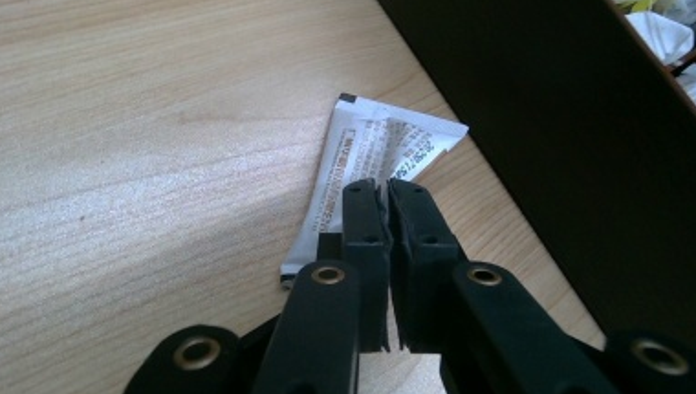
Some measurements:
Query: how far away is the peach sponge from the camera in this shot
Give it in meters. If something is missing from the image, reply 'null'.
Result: null
